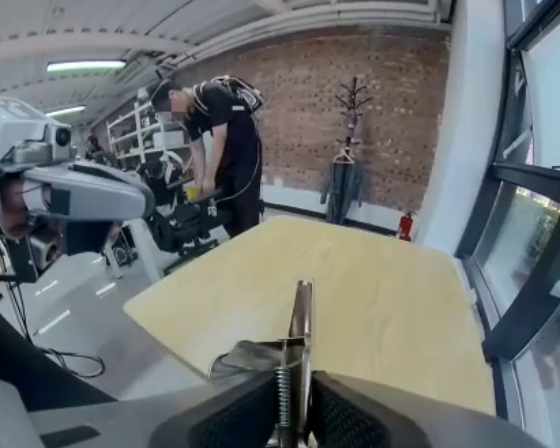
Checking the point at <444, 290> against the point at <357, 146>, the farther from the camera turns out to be the point at <357, 146>.
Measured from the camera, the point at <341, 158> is 2.36 m away.
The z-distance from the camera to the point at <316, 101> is 2.57 m.
